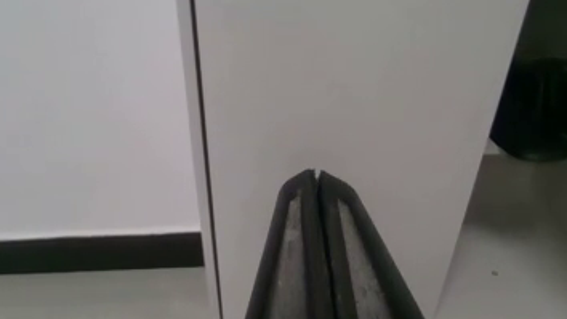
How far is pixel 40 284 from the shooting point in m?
0.760

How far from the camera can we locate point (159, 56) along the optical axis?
62.4 centimetres

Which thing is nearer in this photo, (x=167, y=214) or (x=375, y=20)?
(x=375, y=20)

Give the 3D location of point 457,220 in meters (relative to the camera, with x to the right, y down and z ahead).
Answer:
(0.155, 0.055, 0.469)

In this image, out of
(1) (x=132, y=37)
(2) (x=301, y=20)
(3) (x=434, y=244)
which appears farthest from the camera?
(1) (x=132, y=37)

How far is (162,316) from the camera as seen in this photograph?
71.9cm

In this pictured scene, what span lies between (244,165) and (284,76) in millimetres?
78

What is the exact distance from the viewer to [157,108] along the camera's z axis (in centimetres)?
65.9

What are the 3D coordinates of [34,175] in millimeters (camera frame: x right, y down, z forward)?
(-332, 22, 694)

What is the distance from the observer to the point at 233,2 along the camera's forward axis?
339 mm

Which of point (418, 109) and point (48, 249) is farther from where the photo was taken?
point (48, 249)

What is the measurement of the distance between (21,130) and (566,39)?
0.679m

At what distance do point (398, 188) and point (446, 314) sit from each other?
0.219 meters

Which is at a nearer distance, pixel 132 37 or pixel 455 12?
pixel 455 12

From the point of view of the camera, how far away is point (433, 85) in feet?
1.283

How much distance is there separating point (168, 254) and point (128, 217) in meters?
0.082

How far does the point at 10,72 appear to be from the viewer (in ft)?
2.028

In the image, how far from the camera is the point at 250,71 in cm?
36.5

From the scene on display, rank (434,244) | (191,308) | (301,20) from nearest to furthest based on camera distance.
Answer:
(301,20) < (434,244) < (191,308)

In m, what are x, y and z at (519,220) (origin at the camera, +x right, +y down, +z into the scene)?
(0.317, 0.083, 0.707)

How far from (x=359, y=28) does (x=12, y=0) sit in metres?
0.414

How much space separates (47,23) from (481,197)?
0.595 m

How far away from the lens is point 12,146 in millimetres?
668
